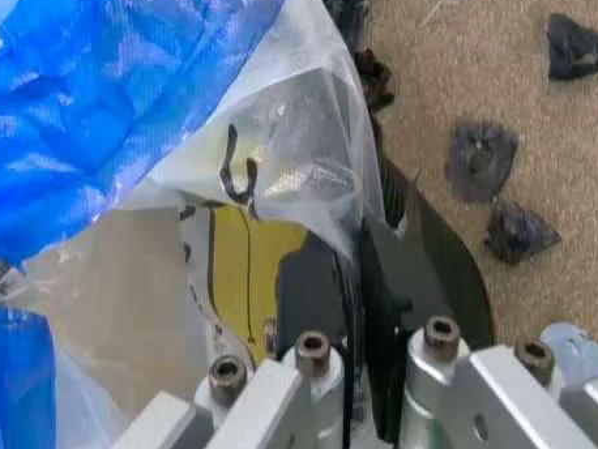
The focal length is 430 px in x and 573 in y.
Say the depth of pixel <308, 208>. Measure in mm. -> About 118 mm from the camera.
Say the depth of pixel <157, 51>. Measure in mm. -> About 116 mm from the camera.
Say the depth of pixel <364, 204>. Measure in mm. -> About 125 mm from the camera.
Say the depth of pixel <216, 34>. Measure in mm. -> About 118 mm from the camera.
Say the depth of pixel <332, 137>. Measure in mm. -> About 123 mm from the camera.
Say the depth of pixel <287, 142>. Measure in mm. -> About 122 mm from the camera.
